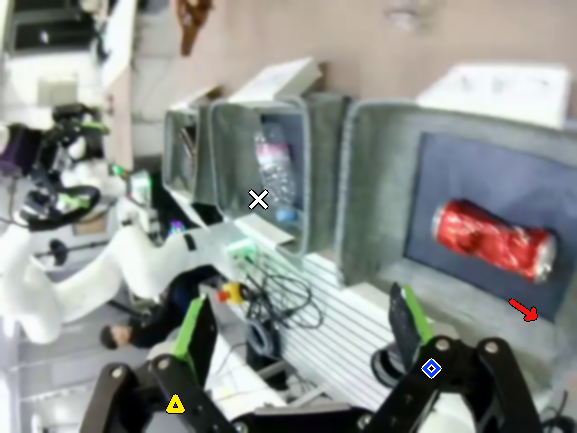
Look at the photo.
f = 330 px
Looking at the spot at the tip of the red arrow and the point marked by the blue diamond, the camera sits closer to the point marked by the blue diamond.
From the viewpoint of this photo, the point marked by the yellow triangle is 79 mm away.
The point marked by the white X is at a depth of 662 mm.
